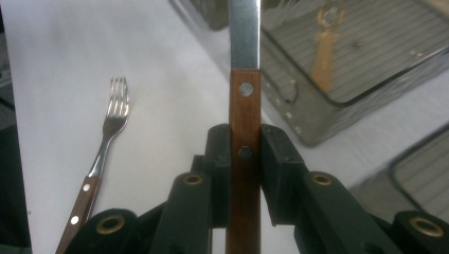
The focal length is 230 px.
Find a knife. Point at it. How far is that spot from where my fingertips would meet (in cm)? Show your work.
Where the fingertips would meet: pixel (242, 140), depth ~ 11.2 cm
Knife: pixel (244, 111), depth ~ 8.5 cm
Forward = object depth - fingertip depth = 8.5 - 11.2 = -2.7 cm
Right of the fingertips ~ -0.1 cm
Down from the fingertips ~ -1.2 cm
Straight-line distance = sqrt(forward**2 + right**2 + down**2) = sqrt((-2.7)**2 + (-0.1)**2 + (-1.2)**2) = 3.0 cm
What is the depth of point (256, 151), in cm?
8.6
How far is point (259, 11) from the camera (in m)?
0.09
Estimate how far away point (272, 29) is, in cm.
28.4
